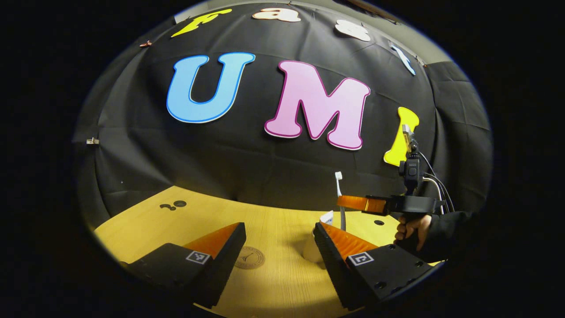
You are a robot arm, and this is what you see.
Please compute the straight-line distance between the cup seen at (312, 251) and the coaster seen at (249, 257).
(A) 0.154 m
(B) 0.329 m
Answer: A
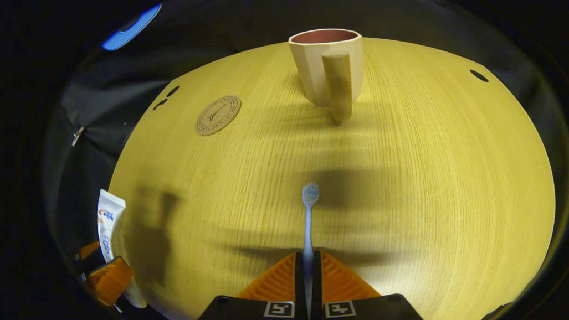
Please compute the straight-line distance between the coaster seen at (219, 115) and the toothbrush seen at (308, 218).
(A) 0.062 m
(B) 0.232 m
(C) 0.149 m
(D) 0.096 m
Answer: B
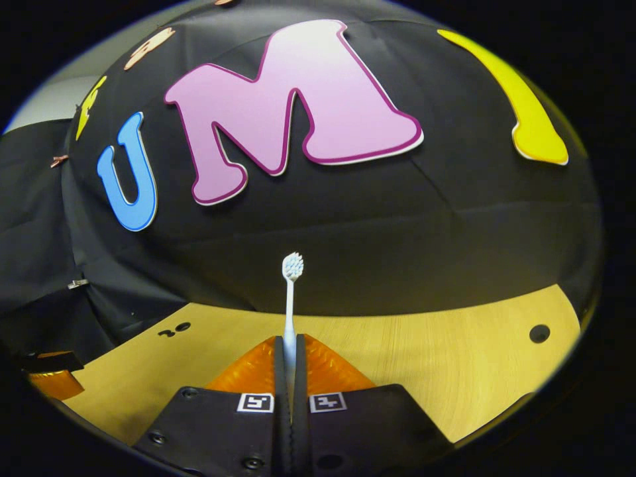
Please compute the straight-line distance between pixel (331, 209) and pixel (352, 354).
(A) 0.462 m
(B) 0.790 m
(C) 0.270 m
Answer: C
